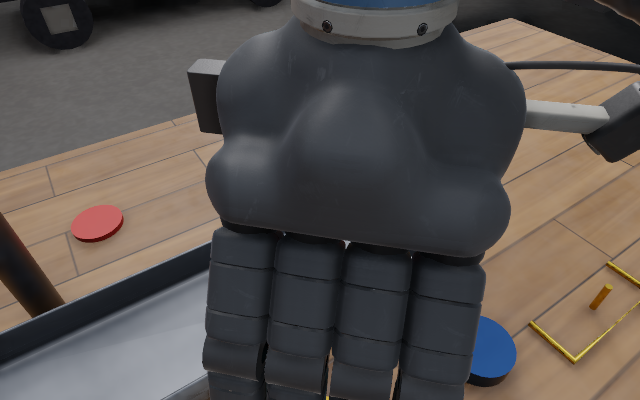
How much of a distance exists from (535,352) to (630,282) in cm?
18.2

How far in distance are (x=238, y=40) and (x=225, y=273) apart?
3.314 meters

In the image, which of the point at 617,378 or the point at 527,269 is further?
the point at 527,269

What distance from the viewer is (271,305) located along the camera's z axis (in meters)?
0.178

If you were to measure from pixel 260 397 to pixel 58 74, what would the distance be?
3221 millimetres

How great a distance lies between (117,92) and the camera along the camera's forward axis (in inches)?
102.57

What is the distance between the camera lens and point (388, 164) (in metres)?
0.134

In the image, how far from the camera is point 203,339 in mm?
470

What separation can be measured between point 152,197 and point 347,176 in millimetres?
577

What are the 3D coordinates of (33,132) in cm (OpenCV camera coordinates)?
(-154.7, -36.4, 228.1)

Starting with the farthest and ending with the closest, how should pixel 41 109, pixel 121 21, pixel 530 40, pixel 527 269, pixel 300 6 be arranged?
pixel 121 21 > pixel 41 109 > pixel 530 40 > pixel 527 269 > pixel 300 6

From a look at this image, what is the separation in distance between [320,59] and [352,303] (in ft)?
0.307

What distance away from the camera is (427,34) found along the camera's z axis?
0.460ft

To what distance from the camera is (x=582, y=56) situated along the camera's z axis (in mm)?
1026

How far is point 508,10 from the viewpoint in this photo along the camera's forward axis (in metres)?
3.697

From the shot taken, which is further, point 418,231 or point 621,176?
point 621,176

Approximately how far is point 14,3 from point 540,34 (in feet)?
14.595

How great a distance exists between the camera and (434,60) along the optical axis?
145 millimetres

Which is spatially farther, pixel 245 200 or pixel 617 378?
pixel 617 378

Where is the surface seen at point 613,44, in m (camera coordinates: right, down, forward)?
(2.201, -1.166, 3.169)

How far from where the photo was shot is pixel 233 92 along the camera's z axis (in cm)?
16.7

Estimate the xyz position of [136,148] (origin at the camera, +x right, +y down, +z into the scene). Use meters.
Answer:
(-0.322, -0.090, 0.741)

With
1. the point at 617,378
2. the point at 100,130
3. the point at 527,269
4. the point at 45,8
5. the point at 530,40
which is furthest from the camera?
the point at 45,8
